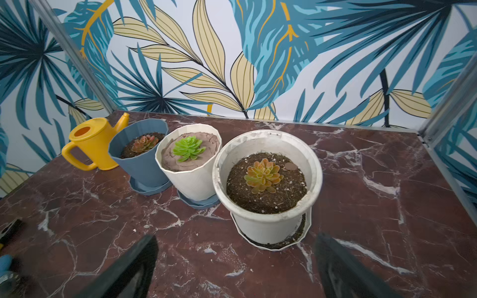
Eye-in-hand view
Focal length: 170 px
If the hand keeps moving straight where it points, how far until the fingertips are level with the white pot seen at (192, 182) (inches)? Answer in a sentence.
Answer: For the fingertips to be even with the white pot seen at (192, 182), the arm must advance 7.7 inches.
Work out how far left or right the white pot seen at (192, 182) is from the claw. Give it in inches. Answer in a sentence.
Answer: The left/right displacement of the white pot seen at (192, 182) relative to the tool tip is 3.2 inches left.
is the succulent seen at (262, 176) left of the jaws
Return a boolean.
Answer: false
